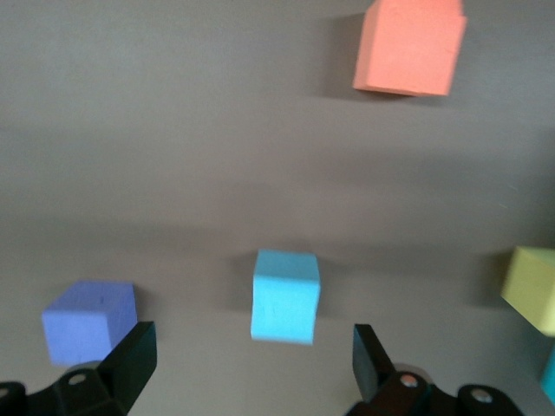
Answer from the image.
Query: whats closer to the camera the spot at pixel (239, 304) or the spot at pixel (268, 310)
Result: spot at pixel (268, 310)
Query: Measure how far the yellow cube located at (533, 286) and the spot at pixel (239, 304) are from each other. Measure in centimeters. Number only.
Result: 29.2
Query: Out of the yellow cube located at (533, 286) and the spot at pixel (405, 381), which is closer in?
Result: spot at pixel (405, 381)
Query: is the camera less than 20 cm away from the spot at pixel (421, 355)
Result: No
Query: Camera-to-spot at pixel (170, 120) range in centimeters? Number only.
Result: 31.3
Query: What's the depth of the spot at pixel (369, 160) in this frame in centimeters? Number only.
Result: 31.8
